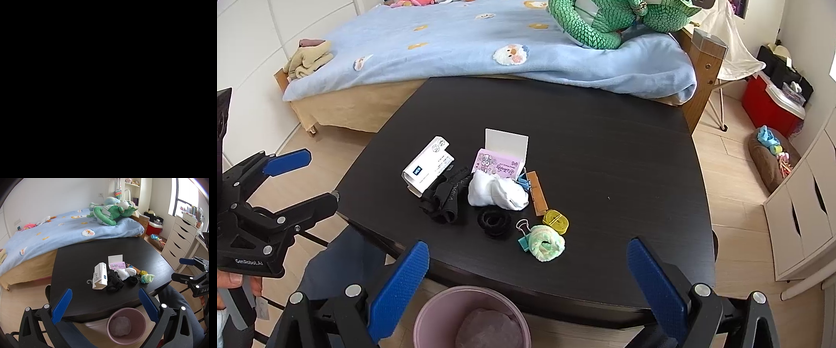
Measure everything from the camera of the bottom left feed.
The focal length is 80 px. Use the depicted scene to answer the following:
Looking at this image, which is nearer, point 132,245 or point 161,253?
point 132,245

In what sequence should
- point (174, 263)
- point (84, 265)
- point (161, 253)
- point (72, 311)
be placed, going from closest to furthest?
1. point (72, 311)
2. point (84, 265)
3. point (174, 263)
4. point (161, 253)

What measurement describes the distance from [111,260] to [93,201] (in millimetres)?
1428

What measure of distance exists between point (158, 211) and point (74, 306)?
6.829ft

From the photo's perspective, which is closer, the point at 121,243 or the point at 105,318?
the point at 121,243

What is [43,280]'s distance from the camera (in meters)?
0.691

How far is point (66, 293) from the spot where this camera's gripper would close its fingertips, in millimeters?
64

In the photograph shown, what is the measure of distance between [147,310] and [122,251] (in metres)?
0.357

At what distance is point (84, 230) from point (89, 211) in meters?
0.952

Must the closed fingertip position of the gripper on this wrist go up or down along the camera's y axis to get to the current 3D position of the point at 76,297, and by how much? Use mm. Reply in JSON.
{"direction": "down", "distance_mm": 66}

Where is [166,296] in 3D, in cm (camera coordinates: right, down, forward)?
(35.8, 17.6, 35.1)

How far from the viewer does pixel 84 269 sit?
0.319 m

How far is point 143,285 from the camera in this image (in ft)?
0.894

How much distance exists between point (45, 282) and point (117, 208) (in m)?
0.981

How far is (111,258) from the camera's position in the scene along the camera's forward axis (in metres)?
0.329

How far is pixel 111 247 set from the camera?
0.426 metres

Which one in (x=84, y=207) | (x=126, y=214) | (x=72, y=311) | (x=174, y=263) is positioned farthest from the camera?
(x=84, y=207)

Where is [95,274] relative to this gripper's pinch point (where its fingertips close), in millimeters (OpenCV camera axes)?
(-30, -10, 120)

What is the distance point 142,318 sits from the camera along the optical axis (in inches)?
13.01

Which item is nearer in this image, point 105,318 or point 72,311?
point 72,311

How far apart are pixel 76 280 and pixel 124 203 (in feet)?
2.188

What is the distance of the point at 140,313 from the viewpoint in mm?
345

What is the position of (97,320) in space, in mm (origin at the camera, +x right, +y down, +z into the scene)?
(-59, 381, 482)

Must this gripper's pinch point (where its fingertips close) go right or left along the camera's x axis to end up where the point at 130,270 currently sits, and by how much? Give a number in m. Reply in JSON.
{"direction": "right", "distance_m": 0.088}

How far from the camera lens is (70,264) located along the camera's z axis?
33.9 cm

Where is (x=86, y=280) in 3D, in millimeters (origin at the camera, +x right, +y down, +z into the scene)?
(-69, 49, 286)

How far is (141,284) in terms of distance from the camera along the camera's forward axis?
0.276 meters
